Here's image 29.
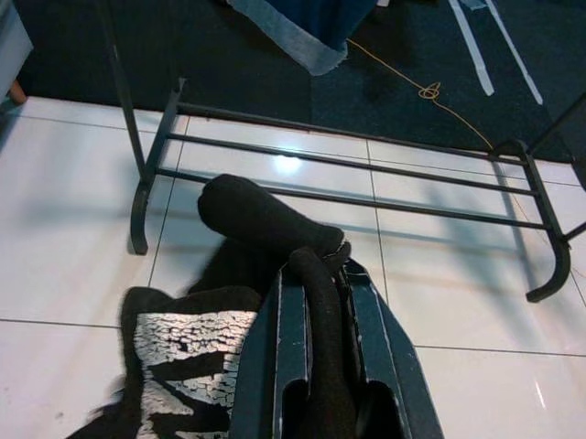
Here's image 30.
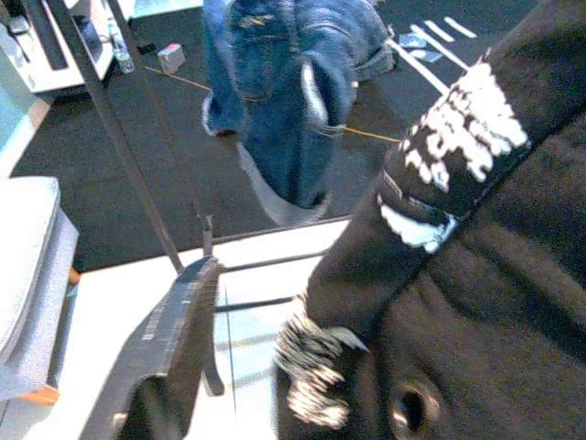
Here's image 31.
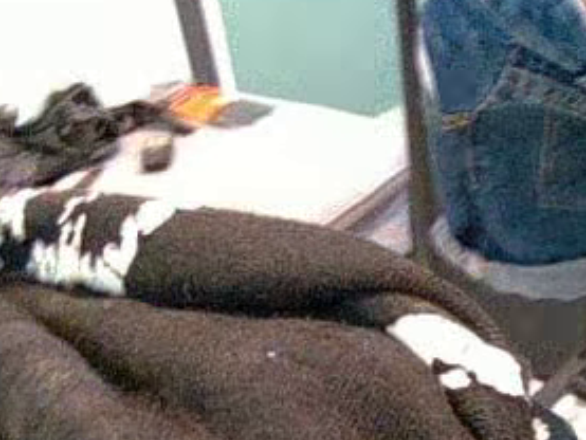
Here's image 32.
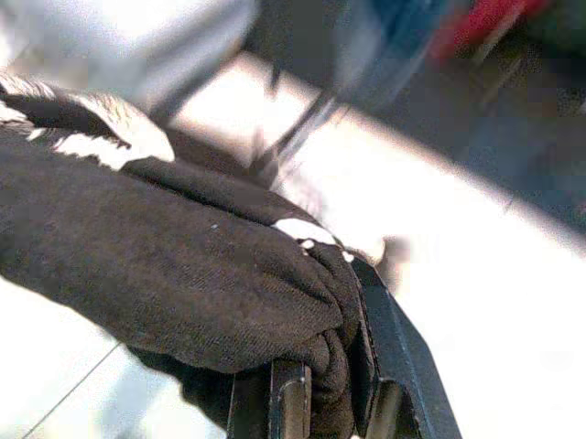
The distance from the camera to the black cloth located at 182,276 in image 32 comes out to 2.7 inches.
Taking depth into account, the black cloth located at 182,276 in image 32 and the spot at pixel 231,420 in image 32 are 1.1 inches apart.
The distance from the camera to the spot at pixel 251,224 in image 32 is 3.3 inches.
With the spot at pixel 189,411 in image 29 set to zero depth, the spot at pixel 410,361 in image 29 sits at -1.2 inches.
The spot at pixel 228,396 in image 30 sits 32.7 inches from the camera.
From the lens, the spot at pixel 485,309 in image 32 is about 33.5 inches away.
